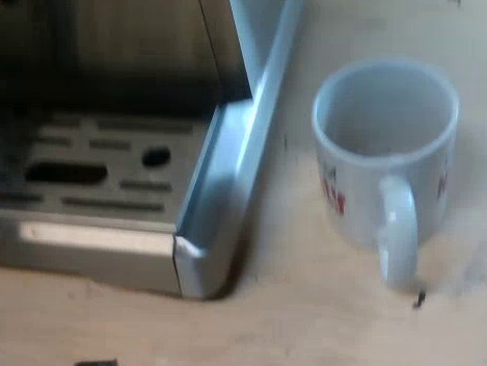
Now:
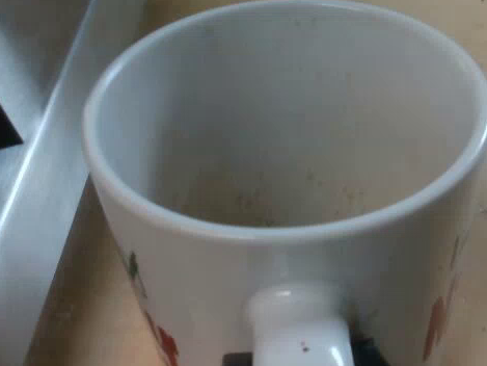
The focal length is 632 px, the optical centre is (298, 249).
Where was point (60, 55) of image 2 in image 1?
[266, 45]
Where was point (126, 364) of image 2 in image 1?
[288, 212]
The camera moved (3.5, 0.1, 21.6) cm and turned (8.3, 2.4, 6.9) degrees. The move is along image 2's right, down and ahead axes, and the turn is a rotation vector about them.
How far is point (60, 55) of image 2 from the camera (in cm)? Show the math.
Match in image 1: (266, 45)
Lens distortion: small
With the camera's turn undone = (266, 45) rotated by (-8.3, -2.4, -6.9) degrees = (223, 148)
Disparity in x = 223 - 60 = 163 px
Pixels from centre = 223 - 298 = -75 px
Depth = (focal length * move right - pixels from centre * move ahead) / disparity = (632 * 3.5 - (-75) * 21.6) / 163 = (2212 - (-1620)) / 163 = 3832 / 163 = 23.5 cm
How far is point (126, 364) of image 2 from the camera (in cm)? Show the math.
Match in image 1: (288, 212)
Lens distortion: small
With the camera's turn undone = (288, 212) rotated by (-8.3, -2.4, -6.9) degrees = (263, 307)
Disparity in x = 263 - 126 = 137 px
Pixels from centre = 263 - 298 = -35 px
Depth = (focal length * move right - pixels from centre * move ahead) / disparity = (632 * 3.5 - (-35) * 21.6) / 137 = (2212 - (-756)) / 137 = 2968 / 137 = 21.7 cm
